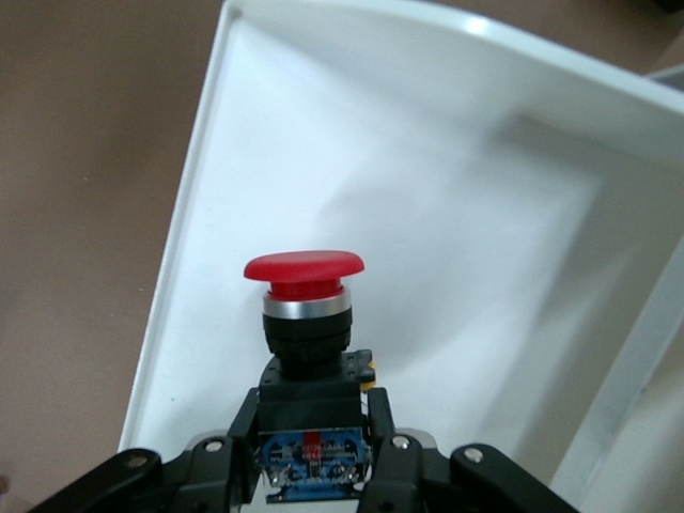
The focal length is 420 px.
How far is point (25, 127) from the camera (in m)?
0.309
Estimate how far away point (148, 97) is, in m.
0.305
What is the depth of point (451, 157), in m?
0.169
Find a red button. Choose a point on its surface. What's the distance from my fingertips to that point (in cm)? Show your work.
Where the fingertips would meet: at (317, 408), depth ≈ 16.4 cm
Red button: at (300, 275), depth ≈ 12.9 cm
Ahead = object depth - fingertip depth = 12.9 - 16.4 = -3.5 cm
Right of the fingertips ≈ -0.3 cm
Down from the fingertips ≈ -5.4 cm
Straight-line distance = √(ahead² + right² + down²) = √((-3.5)² + (-0.3)² + (-5.4)²) = 6.4 cm
